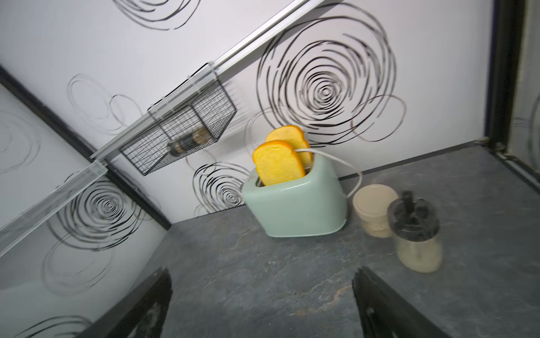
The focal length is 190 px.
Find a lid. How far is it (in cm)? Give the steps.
Location: (413, 220)
Endpoints: (402, 238), (425, 200)
Span in pixels = √((425 − 402)² + (238 − 200)²) = 44 px
Real span ≈ 6.3 cm
Depth = focal length × real span ÷ span in pixels = 190 × 6.3 ÷ 44 = 27.2 cm
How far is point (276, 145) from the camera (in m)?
0.39
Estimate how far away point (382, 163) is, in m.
0.53
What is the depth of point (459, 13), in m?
0.34
